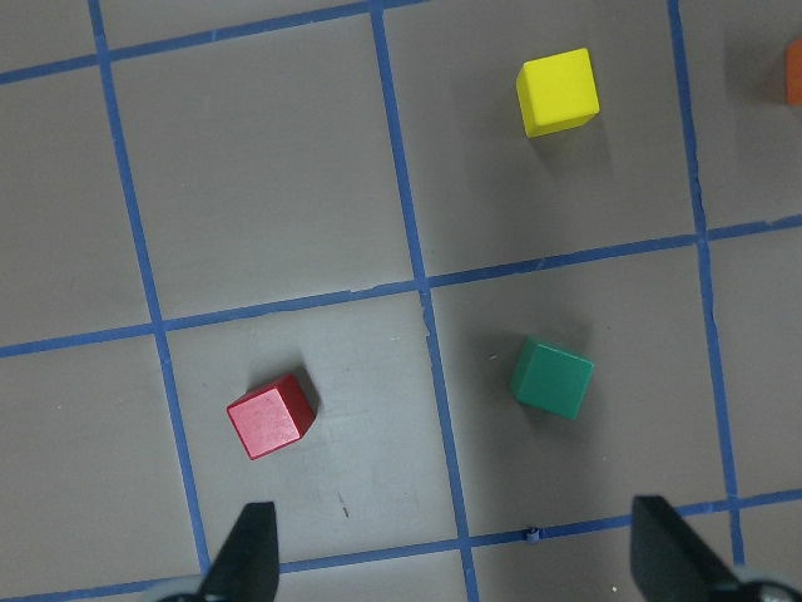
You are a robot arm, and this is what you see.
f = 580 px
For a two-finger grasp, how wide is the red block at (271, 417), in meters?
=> ~0.064 m.
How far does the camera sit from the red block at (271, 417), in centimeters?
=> ~47.0 cm.
